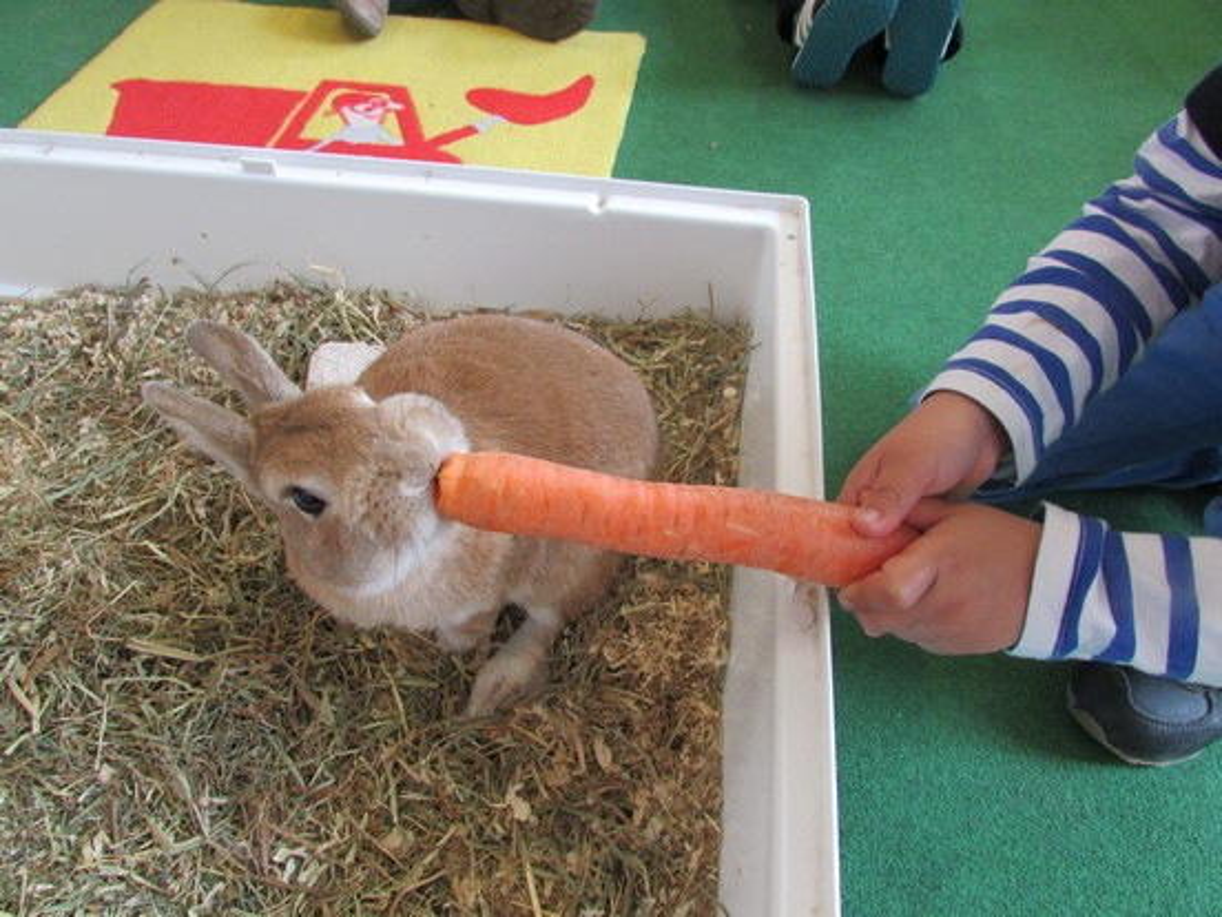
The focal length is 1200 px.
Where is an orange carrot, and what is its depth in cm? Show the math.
Position in the image: (663, 519)
Edge pixels: (441, 483), (897, 550)
Size in the image = sqrt((897 - 441)^2 + (550 - 483)^2) = 461 px
Physical size ≈ 20.8 cm
Depth = focal length * physical size / size in the image = 1200 * 20.8 / 461 = 54.1 cm
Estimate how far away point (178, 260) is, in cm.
78.5
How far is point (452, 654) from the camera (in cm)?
65.3
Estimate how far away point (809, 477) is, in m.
0.579
